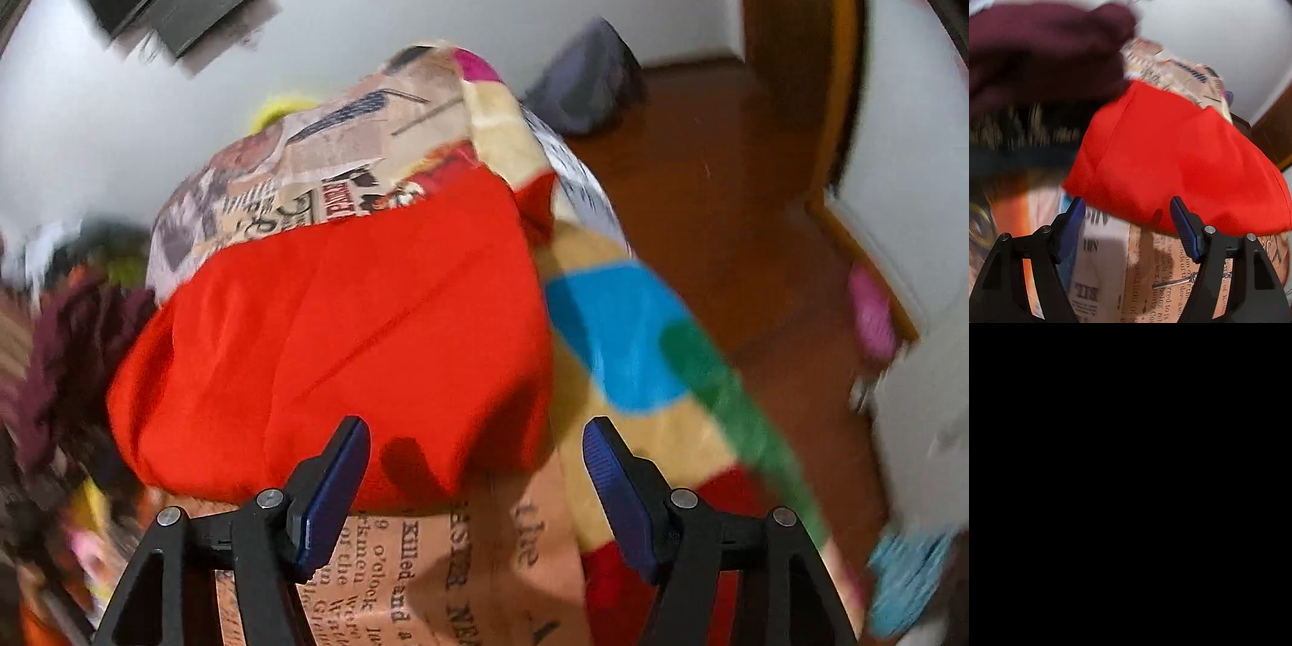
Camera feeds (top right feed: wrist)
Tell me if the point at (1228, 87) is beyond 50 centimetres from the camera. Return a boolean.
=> true
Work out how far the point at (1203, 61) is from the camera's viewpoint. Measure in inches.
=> 41.7 inches or so.
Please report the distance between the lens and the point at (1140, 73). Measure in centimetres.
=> Close to 43.0 centimetres.
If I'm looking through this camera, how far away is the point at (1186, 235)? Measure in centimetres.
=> Somewhere near 7.9 centimetres.
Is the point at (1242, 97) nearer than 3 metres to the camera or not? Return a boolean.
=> true
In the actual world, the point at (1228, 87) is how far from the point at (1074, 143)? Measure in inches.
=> Roughly 68.5 inches in a straight line.
